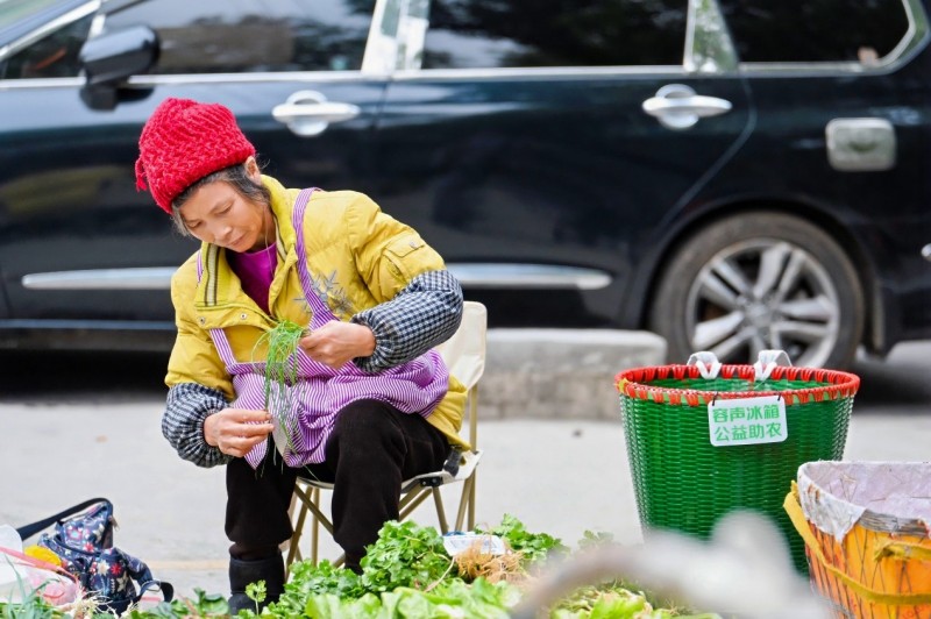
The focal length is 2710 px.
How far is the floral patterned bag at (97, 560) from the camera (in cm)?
590.2
